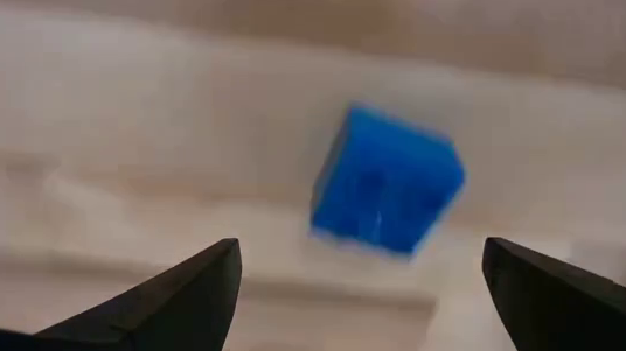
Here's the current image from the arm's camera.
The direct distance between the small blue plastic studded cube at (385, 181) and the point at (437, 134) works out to twenty-four millimetres.
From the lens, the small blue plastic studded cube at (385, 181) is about one hundred three millimetres away.
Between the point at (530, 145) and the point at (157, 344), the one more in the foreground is the point at (157, 344).
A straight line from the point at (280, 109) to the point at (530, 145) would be seventy-six millimetres long.
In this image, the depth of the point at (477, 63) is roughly one hundred one millimetres.
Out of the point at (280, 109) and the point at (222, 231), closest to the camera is the point at (280, 109).
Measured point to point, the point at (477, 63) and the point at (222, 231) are ninety-nine millimetres apart.
